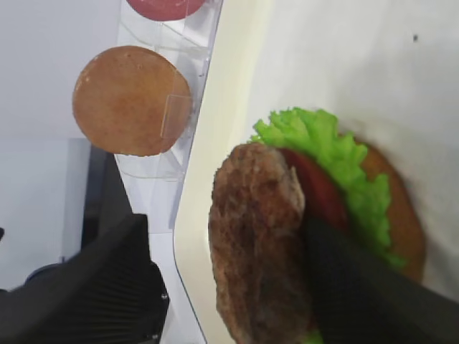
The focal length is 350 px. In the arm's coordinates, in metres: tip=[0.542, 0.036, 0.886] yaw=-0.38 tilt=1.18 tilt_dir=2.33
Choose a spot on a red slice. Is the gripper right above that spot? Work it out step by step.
Red slice: at (319, 197)
Going straight down, the gripper lands at: (260, 230)
Error right in the picture ≈ 0.011 m
Error up in the picture ≈ 0.013 m
Picture right, in the arm's axes = (cos(yaw), sin(yaw)) = (cos(-0.38), sin(-0.38)) = (0.929, -0.371)
Picture up, in the arm's axes = (-sin(yaw), cos(yaw)) = (0.371, 0.929)
Move = error right × picture right + error up × picture up = 0.011 × (0.929, -0.371) + 0.013 × (0.371, 0.929) = (0.015, 0.008) m
Target = tip + move = (0.542, 0.036) + (0.015, 0.008) = (0.557, 0.044) m
Distance to move = √(0.015² + 0.008²) = 0.017 m
Lined up (within 0.02 m)? 0.017 < 0.02, so yes
